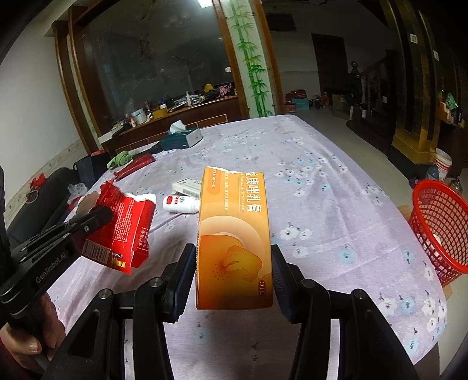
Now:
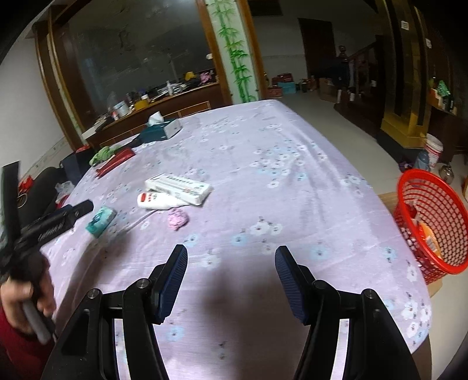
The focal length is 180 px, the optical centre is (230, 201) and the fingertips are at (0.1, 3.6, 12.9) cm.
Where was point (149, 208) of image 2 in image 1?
[174, 211]
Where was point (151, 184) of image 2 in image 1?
[179, 187]
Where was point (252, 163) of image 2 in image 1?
[277, 173]
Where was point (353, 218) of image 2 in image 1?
[375, 224]
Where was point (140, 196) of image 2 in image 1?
[166, 198]
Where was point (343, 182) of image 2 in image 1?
[364, 192]
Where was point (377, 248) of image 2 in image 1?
[398, 250]
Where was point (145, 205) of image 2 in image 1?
[171, 208]
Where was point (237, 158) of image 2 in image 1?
[262, 168]
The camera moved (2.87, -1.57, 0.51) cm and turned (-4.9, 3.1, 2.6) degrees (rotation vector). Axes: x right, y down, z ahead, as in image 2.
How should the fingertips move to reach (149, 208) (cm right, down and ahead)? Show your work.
Match in image 1: (174, 211)
Lens distortion: too large to triangulate
Depth by eye ≈ 29.1 cm
Right of the camera ≈ -14.1 cm
Down from the camera ≈ 1.1 cm
Offset = (right, down, depth) - fingertips = (-14.1, 1.1, 29.1) - (0.1, 3.6, 12.9) = (-14.2, -2.5, 16.2) cm
Would the fingertips close on that exact spot? no
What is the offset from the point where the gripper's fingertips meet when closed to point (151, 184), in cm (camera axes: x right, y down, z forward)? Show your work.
Match in image 1: (179, 187)
Lens distortion: too large to triangulate
Depth by eye ≈ 28.7 cm
Right of the camera ≈ -13.5 cm
Down from the camera ≈ -3.0 cm
Offset = (right, down, depth) - fingertips = (-13.5, -3.0, 28.7) - (0.1, 3.6, 12.9) = (-13.6, -6.6, 15.8) cm
Would the fingertips close on that exact spot? no
